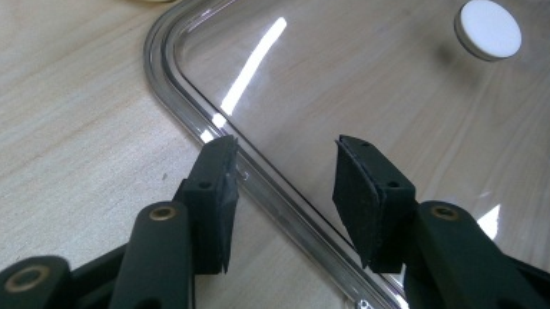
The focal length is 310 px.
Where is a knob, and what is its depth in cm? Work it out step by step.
Location: (489, 29)
Edges: (462, 6), (511, 55)
Apparent span = √((511 − 462)² + (55 − 6)²) = 69 px
Real span ≈ 3.8 cm
Depth = focal length × real span ÷ apparent span = 310 × 3.8 ÷ 69 = 17.1 cm
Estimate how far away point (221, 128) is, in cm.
12.0
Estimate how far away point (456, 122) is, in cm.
16.2
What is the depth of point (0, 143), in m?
0.095
